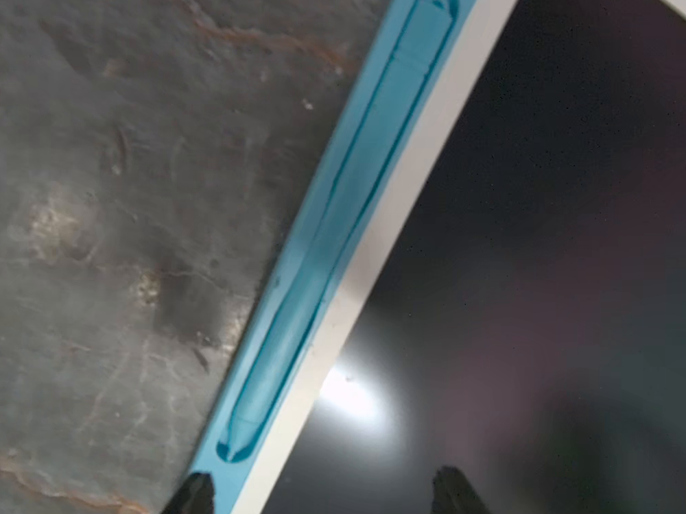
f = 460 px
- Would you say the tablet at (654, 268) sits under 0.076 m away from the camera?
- No
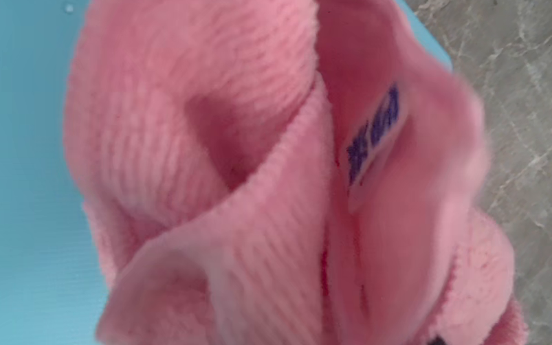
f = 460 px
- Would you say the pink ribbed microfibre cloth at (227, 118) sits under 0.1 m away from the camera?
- Yes
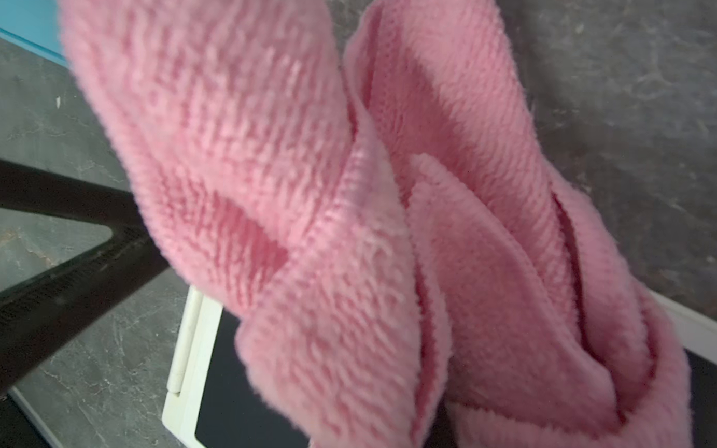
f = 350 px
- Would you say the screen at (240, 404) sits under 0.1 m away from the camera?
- No
